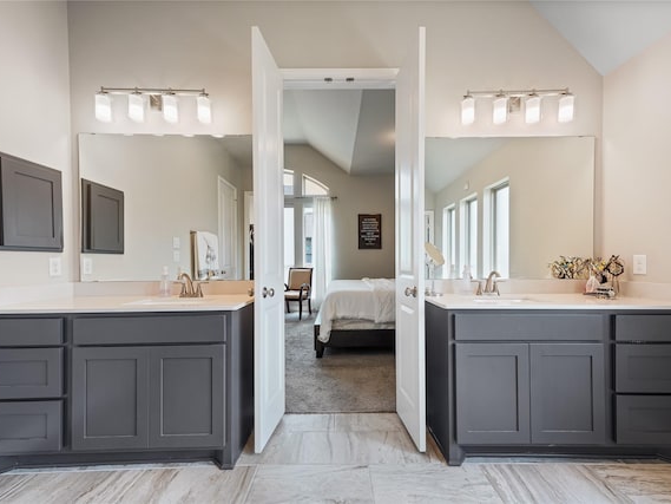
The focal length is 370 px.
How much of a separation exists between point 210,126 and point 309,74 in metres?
0.76

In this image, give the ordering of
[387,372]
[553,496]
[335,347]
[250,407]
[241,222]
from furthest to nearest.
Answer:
1. [335,347]
2. [387,372]
3. [241,222]
4. [250,407]
5. [553,496]

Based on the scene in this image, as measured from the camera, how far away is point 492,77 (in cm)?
252

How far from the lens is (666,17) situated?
200 centimetres

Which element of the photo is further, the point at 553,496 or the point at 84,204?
the point at 84,204

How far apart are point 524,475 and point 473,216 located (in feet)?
5.79

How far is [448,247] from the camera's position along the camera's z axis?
2769 millimetres

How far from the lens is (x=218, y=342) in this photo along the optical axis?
6.36 ft

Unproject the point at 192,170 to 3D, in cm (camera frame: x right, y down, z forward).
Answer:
(-100, -57, 262)

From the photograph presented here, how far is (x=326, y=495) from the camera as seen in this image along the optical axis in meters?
1.74

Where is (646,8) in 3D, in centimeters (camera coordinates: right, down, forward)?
(173, -135, 203)

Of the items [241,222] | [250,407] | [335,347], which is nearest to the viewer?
[250,407]

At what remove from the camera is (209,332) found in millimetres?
1936

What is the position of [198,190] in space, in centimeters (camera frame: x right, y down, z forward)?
(-98, -44, 268)

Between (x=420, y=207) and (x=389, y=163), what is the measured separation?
15.5 ft

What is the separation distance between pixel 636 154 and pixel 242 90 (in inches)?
101

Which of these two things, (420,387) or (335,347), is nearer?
(420,387)

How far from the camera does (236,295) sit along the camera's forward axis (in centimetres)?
257

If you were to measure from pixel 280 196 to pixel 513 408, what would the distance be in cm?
185

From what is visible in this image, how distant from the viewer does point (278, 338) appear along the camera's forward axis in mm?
2463

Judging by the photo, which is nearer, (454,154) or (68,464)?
(68,464)

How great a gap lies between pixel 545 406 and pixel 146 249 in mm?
2612

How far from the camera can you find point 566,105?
246cm
